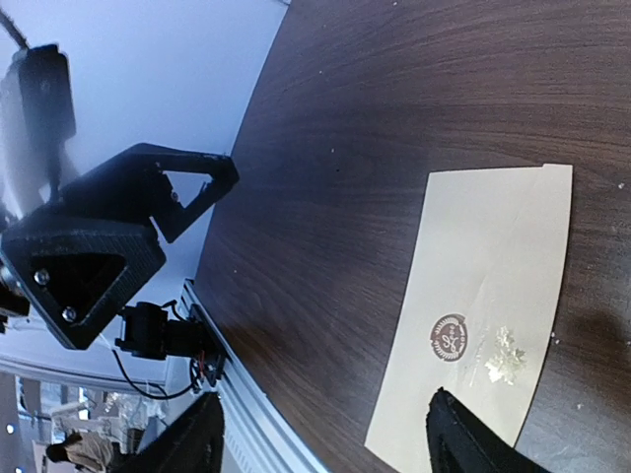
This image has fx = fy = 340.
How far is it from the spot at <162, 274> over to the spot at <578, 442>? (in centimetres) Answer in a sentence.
The straight-line distance between the spot at <162, 274> and the spot at <578, 442> is 73 cm.
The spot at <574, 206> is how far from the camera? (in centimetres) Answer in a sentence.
The camera sees the spot at <574, 206> at a depth of 15 cm.
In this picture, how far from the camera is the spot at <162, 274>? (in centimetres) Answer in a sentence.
From where the picture was taken, the spot at <162, 274> is about 67 cm away.
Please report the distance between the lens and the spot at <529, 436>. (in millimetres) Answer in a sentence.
The range from the camera to the spot at <529, 436> is 138 mm.
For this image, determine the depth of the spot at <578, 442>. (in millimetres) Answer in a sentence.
From where the picture was taken, the spot at <578, 442> is about 115 mm away.
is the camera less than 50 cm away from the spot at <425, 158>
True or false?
true
